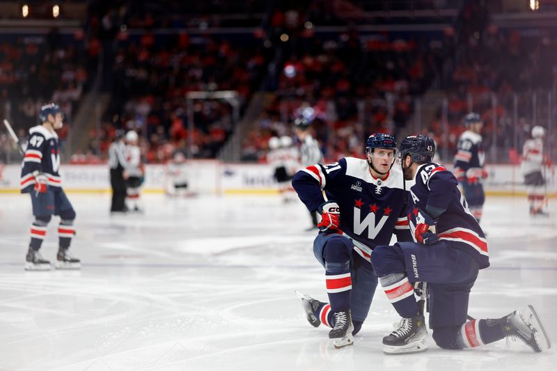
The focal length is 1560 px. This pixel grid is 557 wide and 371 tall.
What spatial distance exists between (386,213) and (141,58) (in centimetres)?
3827

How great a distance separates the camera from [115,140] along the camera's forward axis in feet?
85.5

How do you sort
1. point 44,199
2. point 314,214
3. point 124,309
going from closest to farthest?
point 124,309 → point 44,199 → point 314,214

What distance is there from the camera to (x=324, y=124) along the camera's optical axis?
36969 millimetres

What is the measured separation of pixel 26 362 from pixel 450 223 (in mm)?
2154

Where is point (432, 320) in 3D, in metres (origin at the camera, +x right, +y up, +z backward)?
(0.76, -0.66, -7.65)

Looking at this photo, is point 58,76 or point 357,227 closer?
point 357,227

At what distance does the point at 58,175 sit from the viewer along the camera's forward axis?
1305 centimetres

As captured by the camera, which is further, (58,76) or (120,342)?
(58,76)

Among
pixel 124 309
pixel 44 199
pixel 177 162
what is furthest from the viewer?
pixel 177 162

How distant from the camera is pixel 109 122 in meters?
37.6

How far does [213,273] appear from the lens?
42.8 ft

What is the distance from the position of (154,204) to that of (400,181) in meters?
22.3

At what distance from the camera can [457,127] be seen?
33.9 meters

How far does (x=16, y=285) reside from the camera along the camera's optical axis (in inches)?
464

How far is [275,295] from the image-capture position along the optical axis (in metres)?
10.9

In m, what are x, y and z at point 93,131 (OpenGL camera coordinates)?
(-4.19, 1.23, -35.34)

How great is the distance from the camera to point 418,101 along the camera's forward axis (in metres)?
34.2

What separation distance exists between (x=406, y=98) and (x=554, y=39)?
9640 millimetres

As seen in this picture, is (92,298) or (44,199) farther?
(44,199)

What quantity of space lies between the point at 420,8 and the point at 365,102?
34.0 feet

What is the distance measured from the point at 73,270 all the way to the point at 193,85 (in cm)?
3133

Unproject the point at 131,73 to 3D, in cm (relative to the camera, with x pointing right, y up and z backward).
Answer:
(-419, 319, -4444)
